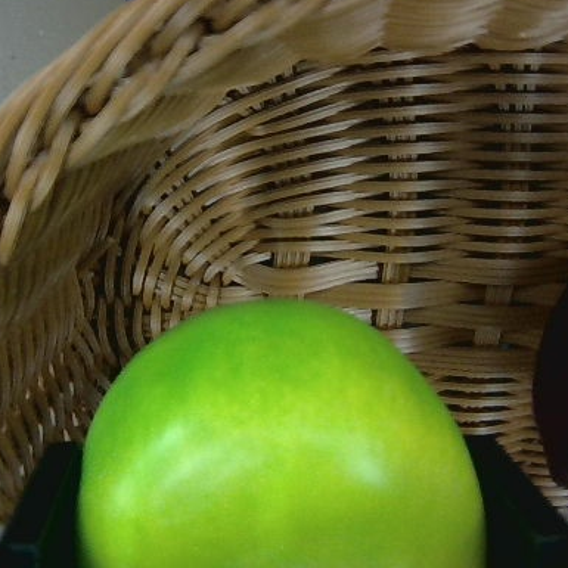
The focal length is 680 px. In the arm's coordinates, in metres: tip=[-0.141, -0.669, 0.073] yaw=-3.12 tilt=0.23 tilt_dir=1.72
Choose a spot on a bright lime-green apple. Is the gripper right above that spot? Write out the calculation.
Bright lime-green apple: at (269, 435)
Where the gripper would land: (248, 339)
Gap right in the picture ≈ -0.003 m
Gap up in the picture ≈ 0.035 m (measured parallel to the ground, though from here the point appears below the landing spot)
Picture right, in the arm's axes = (cos(yaw), sin(yaw)) = (cos(-3.12), sin(-3.12)) = (-1.000, -0.022)
Picture up, in the arm's axes = (-sin(yaw), cos(yaw)) = (0.022, -1.000)
Move = gap right · picture right + gap up · picture up = -0.003 · (-1.000, -0.022) + 0.035 · (0.022, -1.000) = (0.004, -0.035) m
New position = tip + move = (-0.141, -0.669) + (0.004, -0.035) = (-0.137, -0.704) m
Length of the move = √(0.004² + (-0.035)²) = 0.035 m
Lined up (within 0.02 m)? 0.035 ≥ 0.02, so no
